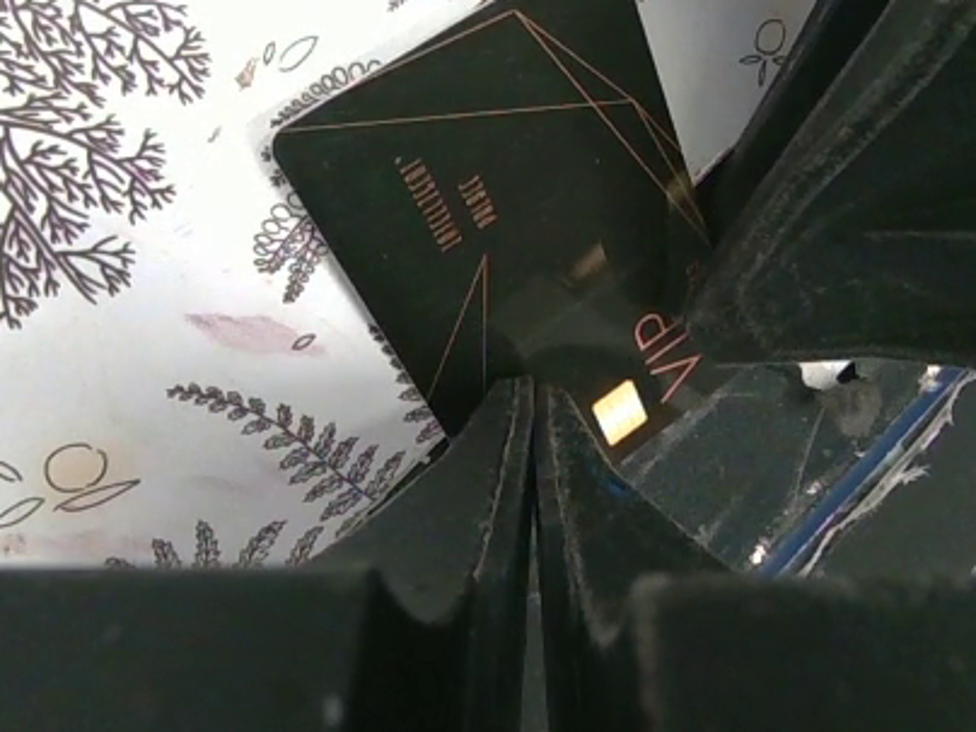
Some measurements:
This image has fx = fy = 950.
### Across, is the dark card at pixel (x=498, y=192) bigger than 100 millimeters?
No.

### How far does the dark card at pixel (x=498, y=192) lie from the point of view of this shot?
Depth: 13.8 centimeters.

